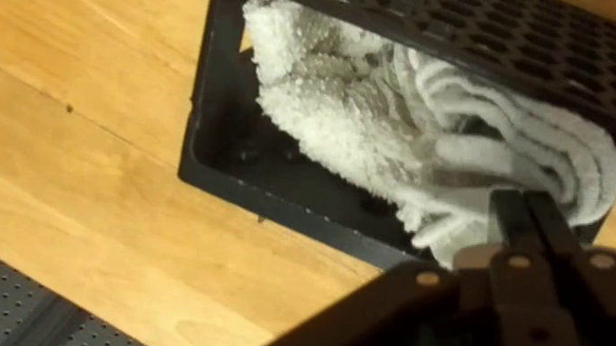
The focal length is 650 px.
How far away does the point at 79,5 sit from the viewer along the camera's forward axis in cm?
38.8

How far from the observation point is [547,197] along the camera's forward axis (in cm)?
16.0

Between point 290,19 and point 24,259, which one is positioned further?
point 24,259

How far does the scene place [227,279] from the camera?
438 mm

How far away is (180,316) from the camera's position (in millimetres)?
469

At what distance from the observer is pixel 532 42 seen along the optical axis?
0.714 feet

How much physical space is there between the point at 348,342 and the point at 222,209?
0.316 metres

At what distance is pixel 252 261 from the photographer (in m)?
0.423

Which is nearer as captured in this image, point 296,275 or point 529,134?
point 529,134

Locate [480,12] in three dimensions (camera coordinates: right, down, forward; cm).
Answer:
(6.1, -5.8, 22.5)

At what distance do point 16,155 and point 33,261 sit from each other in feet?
0.279

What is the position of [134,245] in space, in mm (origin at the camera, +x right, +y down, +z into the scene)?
(-112, 47, 456)

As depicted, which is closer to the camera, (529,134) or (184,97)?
(529,134)

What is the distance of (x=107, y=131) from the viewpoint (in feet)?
1.384

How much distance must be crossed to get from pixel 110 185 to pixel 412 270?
1.145ft

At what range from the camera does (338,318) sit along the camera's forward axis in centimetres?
11.0

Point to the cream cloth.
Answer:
[329,115]
